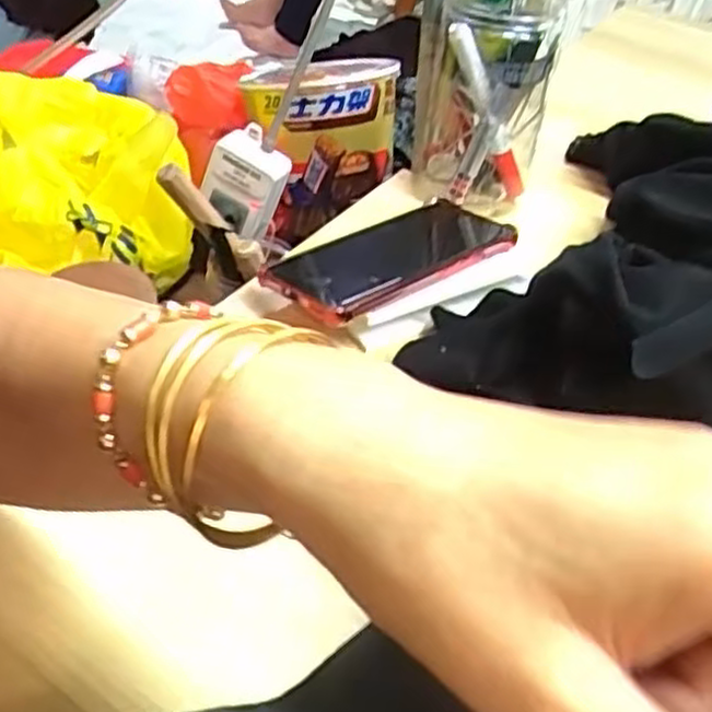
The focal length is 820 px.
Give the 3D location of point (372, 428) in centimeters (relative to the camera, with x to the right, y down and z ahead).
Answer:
(0.4, 1.6, 18.3)

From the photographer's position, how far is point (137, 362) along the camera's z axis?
22.7 centimetres

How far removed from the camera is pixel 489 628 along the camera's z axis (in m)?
0.156

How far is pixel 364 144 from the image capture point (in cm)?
71.1

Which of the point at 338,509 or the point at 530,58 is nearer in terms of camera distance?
the point at 338,509

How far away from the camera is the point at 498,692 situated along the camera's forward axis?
0.514 feet

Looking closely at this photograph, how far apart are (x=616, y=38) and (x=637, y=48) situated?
0.106 feet

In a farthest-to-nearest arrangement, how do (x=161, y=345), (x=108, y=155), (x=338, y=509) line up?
(x=108, y=155) → (x=161, y=345) → (x=338, y=509)

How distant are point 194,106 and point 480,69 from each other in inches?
14.48

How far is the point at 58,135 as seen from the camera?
0.689m

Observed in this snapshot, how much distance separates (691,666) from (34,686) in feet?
0.853

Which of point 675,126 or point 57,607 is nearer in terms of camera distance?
point 57,607

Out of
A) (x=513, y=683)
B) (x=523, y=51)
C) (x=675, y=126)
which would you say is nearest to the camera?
(x=513, y=683)

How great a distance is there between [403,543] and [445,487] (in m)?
0.014

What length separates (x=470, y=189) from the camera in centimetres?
61.5

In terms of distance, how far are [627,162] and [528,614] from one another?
1.818 feet

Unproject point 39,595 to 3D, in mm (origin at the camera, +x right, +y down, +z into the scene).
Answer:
(-138, 104, 358)

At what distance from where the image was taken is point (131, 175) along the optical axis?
2.130 ft

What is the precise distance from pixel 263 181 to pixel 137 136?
11.7cm

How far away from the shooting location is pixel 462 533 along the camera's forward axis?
0.161 meters

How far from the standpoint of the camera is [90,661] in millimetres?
343

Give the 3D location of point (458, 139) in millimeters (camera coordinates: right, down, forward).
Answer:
(77, -162, 616)

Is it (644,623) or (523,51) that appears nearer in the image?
(644,623)
